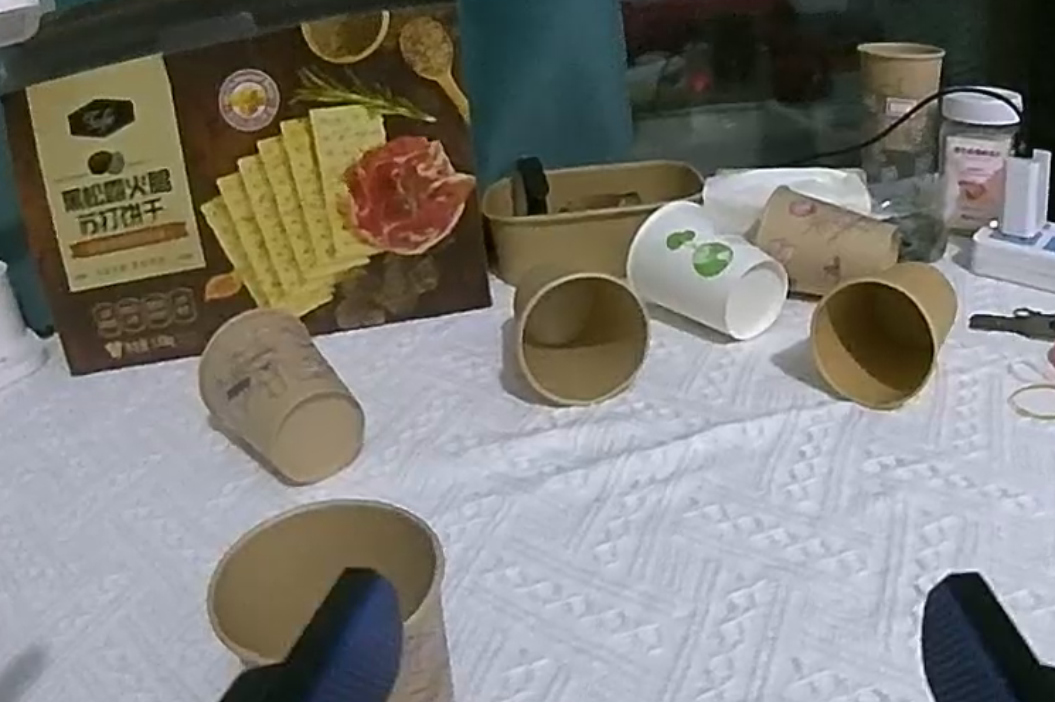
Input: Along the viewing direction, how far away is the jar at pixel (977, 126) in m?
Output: Close to 0.63 metres.
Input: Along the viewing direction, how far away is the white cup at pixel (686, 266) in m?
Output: Close to 0.53 metres.
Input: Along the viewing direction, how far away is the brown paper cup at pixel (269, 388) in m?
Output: Close to 0.41 metres.
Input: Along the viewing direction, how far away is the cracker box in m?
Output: Close to 0.51 metres.
